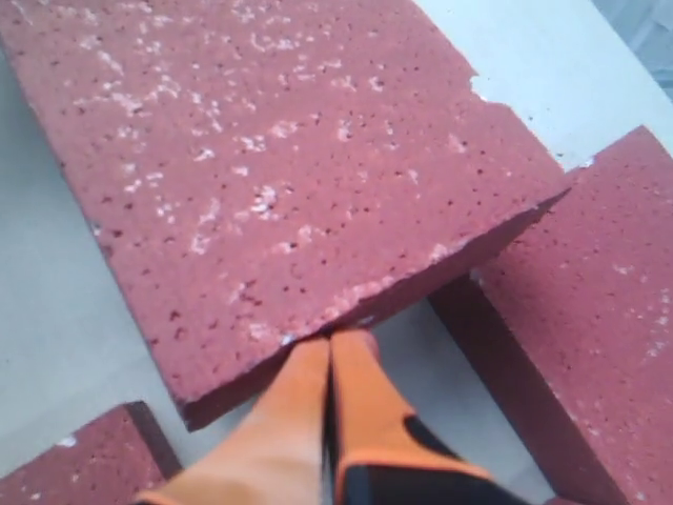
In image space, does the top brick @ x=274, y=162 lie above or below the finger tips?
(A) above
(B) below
A
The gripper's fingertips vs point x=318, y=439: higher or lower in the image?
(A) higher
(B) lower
A
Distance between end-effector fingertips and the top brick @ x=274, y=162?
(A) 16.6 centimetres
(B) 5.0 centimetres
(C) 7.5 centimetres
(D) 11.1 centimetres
B
